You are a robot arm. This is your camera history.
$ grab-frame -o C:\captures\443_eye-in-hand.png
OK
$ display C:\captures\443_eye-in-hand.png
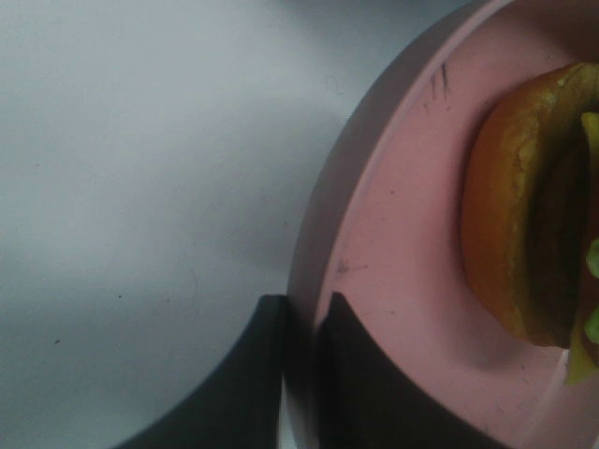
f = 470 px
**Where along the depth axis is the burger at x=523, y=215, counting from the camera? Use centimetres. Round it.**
About 15 cm

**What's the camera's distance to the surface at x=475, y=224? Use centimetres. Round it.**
About 16 cm

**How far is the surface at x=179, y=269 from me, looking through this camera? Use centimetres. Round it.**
About 25 cm

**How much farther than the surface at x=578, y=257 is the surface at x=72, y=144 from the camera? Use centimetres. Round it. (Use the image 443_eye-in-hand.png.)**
About 7 cm

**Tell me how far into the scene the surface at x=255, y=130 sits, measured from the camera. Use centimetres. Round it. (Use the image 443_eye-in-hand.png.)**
About 27 cm

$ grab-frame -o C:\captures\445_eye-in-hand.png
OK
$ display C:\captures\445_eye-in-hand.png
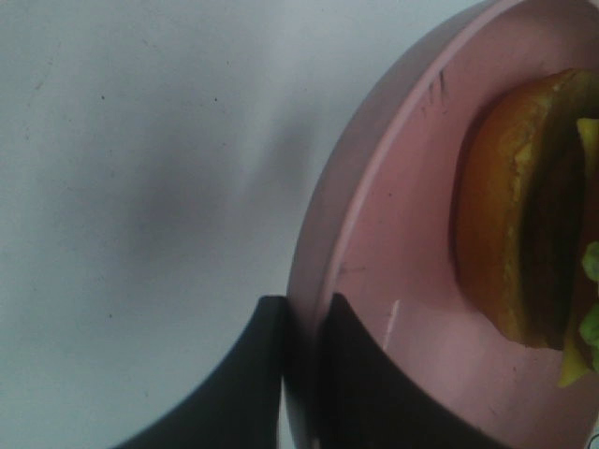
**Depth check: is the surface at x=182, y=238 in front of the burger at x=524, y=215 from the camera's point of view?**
No

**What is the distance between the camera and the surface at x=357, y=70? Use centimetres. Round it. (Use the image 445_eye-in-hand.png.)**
About 30 cm

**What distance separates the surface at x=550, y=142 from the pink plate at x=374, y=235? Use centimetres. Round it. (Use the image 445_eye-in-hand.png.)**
About 6 cm

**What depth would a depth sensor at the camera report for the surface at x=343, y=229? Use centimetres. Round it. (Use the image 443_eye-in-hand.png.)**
About 10 cm

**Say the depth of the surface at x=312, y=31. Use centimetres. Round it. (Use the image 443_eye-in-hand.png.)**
About 28 cm

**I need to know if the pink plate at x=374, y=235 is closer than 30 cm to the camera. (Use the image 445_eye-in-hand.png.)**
Yes

